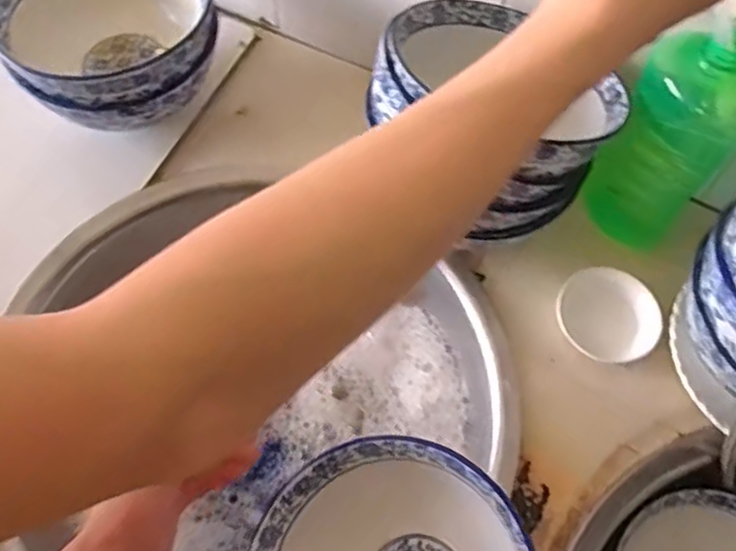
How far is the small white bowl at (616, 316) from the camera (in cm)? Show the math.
Opposite edges: (555, 314), (662, 314)
True size ≈ 9.9 cm
Apparent size = 662 - 555 = 107 px
Focal length ≈ 680 px
Depth = focal length · true size / apparent size = 680 · 9.9 / 107 = 62.9 cm
